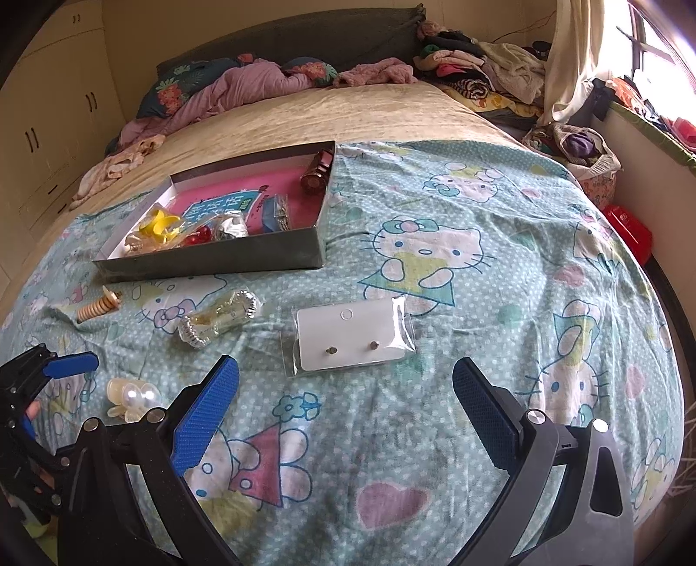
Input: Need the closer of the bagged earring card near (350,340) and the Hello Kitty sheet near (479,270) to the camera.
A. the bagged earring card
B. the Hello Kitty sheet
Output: A. the bagged earring card
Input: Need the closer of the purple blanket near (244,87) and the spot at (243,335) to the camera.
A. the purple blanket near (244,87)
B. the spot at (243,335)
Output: B. the spot at (243,335)
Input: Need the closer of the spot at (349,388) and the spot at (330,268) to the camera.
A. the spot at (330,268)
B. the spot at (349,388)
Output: B. the spot at (349,388)
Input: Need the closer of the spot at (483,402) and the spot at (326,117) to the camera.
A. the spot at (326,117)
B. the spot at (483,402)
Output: B. the spot at (483,402)
